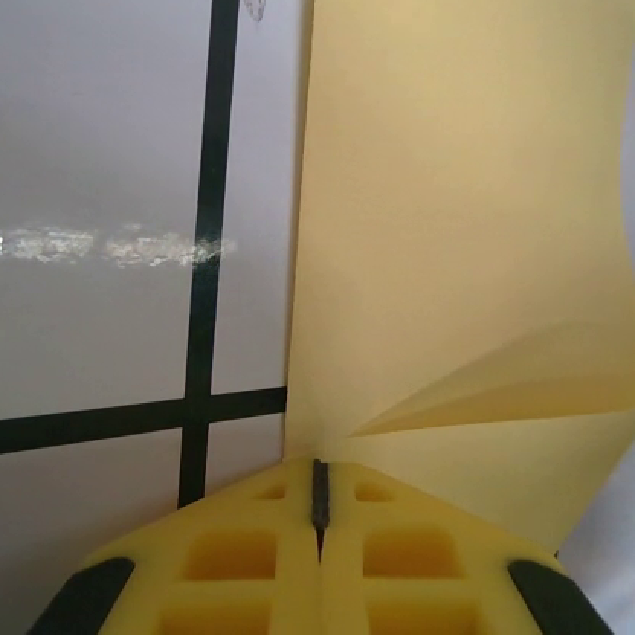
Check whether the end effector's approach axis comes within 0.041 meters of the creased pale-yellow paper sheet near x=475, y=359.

Yes.

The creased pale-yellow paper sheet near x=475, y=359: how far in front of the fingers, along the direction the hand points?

2.9 centimeters.

